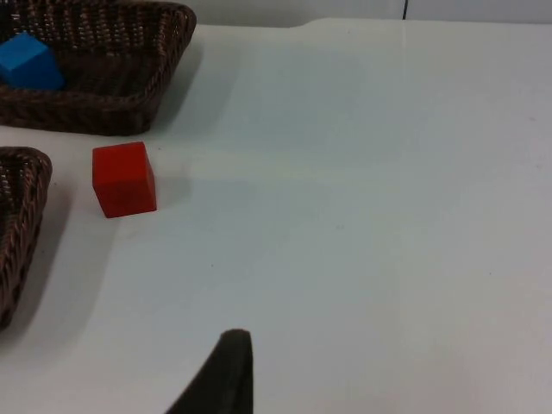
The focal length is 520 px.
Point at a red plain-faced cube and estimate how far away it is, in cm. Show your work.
Location: (123, 181)
Endpoints: (118, 144), (128, 214)
Size in pixels = √((128 − 118)² + (214 − 144)²) = 71 px
Physical size ≈ 6.5 cm
Distance = focal length × physical size / size in pixels = 520 × 6.5 / 71 = 47.6 cm
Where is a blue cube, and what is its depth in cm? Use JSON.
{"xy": [28, 62], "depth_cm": 56.9}
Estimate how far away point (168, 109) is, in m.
0.612
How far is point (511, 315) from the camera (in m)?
0.423
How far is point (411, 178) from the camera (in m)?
0.526
